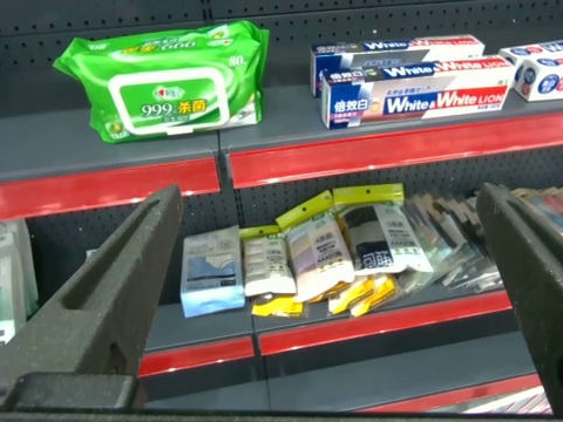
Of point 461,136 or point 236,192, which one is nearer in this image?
point 461,136

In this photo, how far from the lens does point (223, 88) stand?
406mm

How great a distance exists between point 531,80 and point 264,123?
0.33 metres

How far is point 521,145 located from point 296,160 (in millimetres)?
273

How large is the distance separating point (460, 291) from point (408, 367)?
350 millimetres

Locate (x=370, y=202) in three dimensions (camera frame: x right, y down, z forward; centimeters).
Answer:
(18.2, -1.8, 78.4)

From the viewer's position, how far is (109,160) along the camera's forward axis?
425mm

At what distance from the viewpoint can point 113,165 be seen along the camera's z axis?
422 mm

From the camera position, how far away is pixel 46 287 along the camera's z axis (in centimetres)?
78.6

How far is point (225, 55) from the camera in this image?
38.9 centimetres

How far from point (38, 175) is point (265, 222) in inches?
19.10

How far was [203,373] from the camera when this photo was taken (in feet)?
3.08

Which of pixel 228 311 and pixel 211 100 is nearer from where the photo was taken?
pixel 211 100

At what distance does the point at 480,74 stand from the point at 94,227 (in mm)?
747

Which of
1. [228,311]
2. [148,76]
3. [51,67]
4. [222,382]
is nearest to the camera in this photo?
[148,76]

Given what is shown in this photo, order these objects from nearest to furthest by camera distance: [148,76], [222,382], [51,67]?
[148,76] < [51,67] < [222,382]

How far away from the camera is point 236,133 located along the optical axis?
0.45 metres

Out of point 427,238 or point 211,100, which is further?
point 427,238

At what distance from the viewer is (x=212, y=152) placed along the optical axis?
42.5 centimetres

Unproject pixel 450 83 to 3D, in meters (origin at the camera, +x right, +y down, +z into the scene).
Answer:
(0.188, -0.141, 0.419)

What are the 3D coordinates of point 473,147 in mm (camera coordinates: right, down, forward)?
(224, -75, 440)

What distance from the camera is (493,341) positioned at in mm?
974

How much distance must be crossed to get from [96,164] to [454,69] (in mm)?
400
